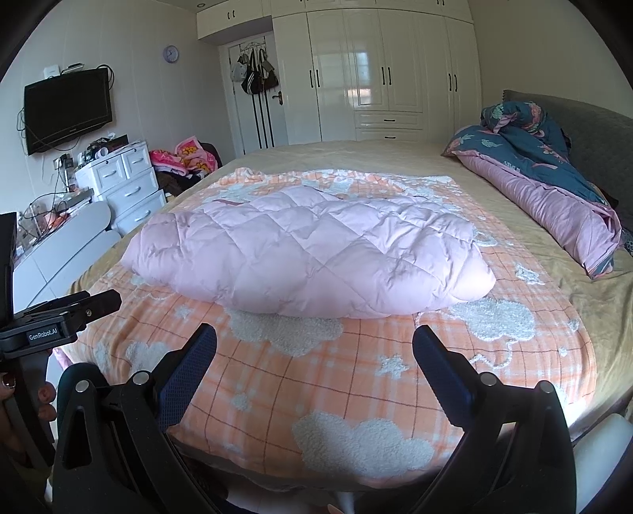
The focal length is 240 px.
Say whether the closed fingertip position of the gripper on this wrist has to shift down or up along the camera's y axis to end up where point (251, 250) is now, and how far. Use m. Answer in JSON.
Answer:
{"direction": "up", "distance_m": 0.049}

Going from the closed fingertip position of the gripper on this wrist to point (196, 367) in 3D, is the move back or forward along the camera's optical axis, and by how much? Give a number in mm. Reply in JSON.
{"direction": "back", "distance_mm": 42}

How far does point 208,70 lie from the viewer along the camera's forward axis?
2.27m

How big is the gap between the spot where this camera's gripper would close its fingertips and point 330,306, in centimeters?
15.8

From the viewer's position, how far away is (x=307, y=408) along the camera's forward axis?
22.3 centimetres

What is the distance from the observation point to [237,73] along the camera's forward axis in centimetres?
252.4

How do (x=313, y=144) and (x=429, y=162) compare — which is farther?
(x=313, y=144)

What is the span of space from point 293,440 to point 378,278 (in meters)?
0.20

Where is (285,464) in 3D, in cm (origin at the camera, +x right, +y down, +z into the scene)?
(-3.1, 21.1, 18.3)

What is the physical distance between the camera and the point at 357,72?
204.9 cm

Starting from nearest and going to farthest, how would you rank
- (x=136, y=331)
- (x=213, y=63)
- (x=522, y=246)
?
1. (x=136, y=331)
2. (x=522, y=246)
3. (x=213, y=63)

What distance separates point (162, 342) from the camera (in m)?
0.30

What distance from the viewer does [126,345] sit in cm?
28.1

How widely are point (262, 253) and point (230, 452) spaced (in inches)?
9.88

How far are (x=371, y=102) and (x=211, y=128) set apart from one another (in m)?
2.02

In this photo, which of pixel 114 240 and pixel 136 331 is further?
pixel 114 240

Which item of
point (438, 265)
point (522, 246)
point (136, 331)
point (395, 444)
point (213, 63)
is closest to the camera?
point (395, 444)

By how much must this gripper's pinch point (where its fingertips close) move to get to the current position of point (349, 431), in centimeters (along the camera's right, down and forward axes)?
(3.4, 13.6, 6.7)

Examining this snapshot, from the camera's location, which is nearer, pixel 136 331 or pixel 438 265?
pixel 438 265

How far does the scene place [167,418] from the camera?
5.8 cm

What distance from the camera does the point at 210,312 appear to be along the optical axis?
0.35m

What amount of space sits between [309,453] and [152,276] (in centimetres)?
32.8

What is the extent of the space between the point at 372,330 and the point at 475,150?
103.9cm

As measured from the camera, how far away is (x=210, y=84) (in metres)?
2.39

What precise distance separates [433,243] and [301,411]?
0.809 ft

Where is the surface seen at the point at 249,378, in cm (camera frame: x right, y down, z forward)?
(-7.8, 14.2, 25.8)

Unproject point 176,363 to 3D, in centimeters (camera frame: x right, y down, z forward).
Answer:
(-5.3, 3.9, 7.5)
